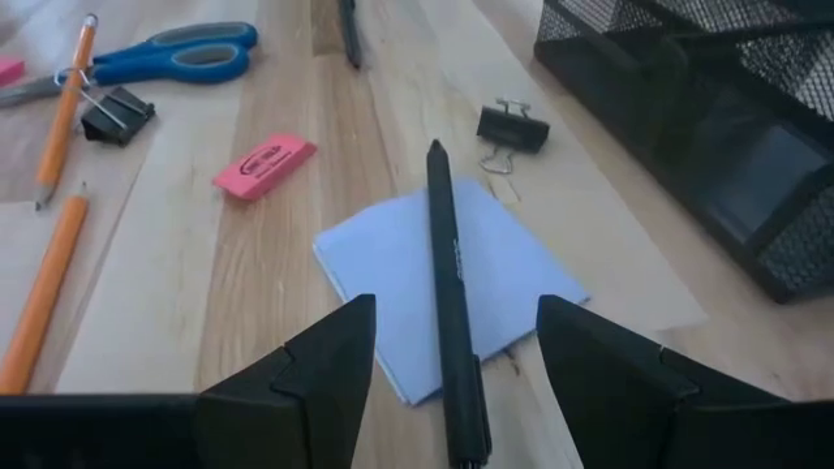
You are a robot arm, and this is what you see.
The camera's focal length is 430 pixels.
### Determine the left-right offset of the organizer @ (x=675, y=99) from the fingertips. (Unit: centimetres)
9.8 cm right

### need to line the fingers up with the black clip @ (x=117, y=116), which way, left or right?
left

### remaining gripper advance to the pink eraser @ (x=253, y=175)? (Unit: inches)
approx. 3.7 in

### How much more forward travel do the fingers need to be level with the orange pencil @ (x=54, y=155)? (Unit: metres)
approx. 0.112 m

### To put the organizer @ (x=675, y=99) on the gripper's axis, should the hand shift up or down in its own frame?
up

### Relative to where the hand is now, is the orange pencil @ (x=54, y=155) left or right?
left

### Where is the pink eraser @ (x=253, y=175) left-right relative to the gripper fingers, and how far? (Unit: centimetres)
8.5 cm left

